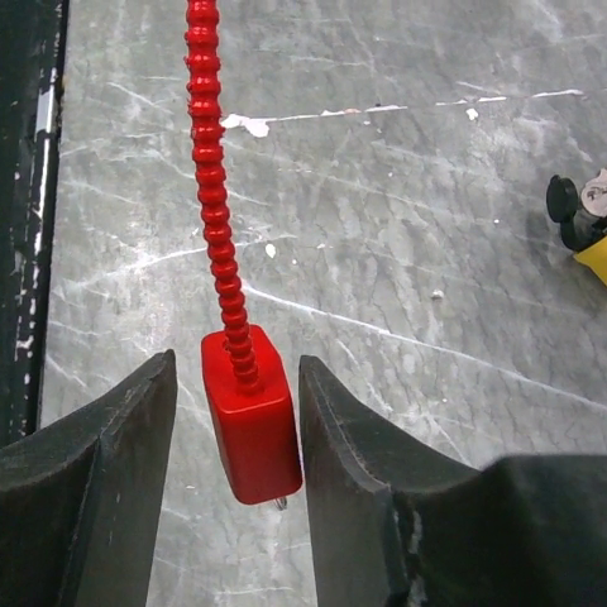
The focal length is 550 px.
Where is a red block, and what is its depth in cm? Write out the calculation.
Location: (251, 416)
Edge pixels: (214, 423), (292, 405)
Apparent size = √((292 - 214)² + (423 - 405)²) = 80 px
Physical size ≈ 1.7 cm
Depth = focal length · physical size / apparent size = 550 · 1.7 / 80 = 11.7 cm
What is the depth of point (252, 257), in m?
0.317
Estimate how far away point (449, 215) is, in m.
0.307
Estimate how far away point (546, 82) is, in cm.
31.8
